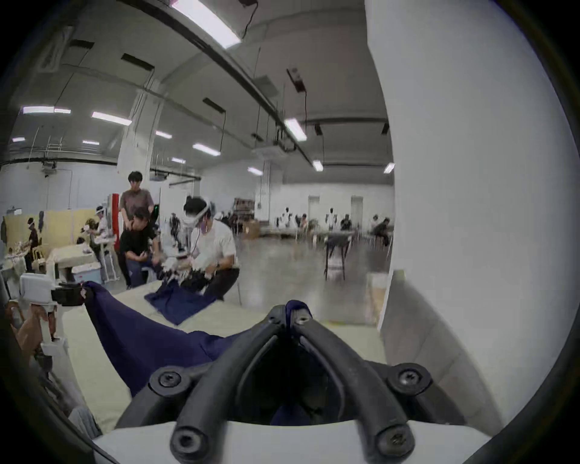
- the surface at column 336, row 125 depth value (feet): 22.5
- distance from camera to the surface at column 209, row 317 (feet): 3.1
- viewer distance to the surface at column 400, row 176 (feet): 3.4
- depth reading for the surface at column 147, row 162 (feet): 11.2
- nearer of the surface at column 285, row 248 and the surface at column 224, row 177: surface at column 285, row 248
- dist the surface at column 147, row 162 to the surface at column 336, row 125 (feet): 25.2
